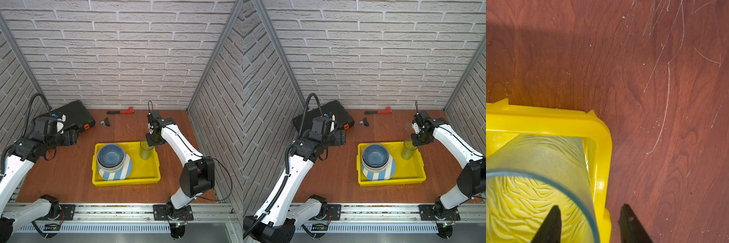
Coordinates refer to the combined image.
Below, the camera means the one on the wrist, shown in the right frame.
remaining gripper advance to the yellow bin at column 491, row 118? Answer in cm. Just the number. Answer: 4.1
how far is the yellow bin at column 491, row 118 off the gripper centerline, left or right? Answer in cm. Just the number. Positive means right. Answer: -6.5
